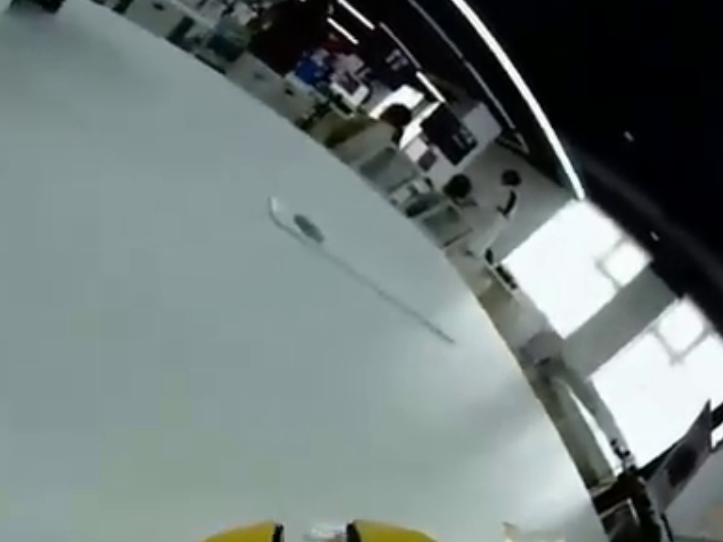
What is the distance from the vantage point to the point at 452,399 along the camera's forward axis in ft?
1.188

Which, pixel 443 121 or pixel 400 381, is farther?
pixel 443 121

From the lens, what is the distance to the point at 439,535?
189 millimetres

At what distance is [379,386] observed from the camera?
0.266 meters

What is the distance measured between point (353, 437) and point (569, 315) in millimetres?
5292

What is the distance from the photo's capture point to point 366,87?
3.250m

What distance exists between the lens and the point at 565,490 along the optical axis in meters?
0.485

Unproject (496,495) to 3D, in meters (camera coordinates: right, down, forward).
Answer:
(0.121, 0.184, 0.286)

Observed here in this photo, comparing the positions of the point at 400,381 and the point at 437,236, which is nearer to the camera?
the point at 400,381

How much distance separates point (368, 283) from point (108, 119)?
29.2 cm

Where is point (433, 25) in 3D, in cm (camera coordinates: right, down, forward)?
(111.0, -356.0, 487.6)

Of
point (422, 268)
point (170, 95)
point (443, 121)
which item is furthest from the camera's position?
point (443, 121)

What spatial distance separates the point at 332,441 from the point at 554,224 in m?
5.973

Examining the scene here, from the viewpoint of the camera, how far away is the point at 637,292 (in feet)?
14.009

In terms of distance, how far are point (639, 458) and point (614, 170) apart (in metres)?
3.371

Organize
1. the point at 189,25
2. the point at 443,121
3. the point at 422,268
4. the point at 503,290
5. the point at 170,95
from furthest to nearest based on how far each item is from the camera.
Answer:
the point at 503,290 > the point at 443,121 > the point at 189,25 > the point at 422,268 > the point at 170,95

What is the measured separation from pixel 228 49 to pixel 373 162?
1346 mm

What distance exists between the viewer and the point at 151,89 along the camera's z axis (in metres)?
0.378

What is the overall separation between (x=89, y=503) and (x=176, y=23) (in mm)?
3051

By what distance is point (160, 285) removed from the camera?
17.3 cm

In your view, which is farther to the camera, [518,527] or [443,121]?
[443,121]

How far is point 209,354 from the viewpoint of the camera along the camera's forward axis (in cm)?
16.5

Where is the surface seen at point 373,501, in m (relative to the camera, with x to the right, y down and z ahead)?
(0.008, 0.113, 0.173)
